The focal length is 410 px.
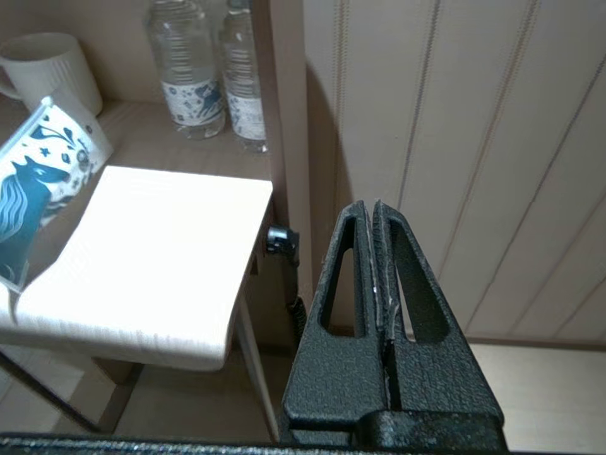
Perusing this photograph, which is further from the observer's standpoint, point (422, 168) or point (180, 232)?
point (422, 168)

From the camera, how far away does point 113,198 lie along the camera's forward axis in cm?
47.6

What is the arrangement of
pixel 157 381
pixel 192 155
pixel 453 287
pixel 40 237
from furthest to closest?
pixel 157 381 > pixel 453 287 > pixel 192 155 > pixel 40 237

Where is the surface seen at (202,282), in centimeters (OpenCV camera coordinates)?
(-9.6, 5.2, 40.0)

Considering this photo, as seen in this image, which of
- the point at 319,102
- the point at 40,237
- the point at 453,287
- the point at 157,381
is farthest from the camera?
the point at 157,381

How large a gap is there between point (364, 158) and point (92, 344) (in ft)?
1.636

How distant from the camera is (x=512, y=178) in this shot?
705mm

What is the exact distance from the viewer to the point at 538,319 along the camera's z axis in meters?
1.046

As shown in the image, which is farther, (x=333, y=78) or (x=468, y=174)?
(x=468, y=174)

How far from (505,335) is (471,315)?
0.161 meters

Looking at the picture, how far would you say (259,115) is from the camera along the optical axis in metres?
0.497

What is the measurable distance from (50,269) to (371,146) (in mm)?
493

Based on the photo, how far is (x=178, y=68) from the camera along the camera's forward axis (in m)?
0.497

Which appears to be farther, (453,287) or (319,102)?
(453,287)

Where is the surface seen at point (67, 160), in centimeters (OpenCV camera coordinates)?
(-25.0, -7.2, 45.2)

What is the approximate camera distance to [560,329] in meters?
1.069

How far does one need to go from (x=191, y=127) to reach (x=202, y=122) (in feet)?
0.053

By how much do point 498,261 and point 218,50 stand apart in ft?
2.364

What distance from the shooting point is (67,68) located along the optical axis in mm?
558

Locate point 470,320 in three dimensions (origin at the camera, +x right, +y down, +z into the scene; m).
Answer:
(0.460, 0.255, 1.094)

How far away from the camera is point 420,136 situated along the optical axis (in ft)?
2.190

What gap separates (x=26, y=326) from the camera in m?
0.410

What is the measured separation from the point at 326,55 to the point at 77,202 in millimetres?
373
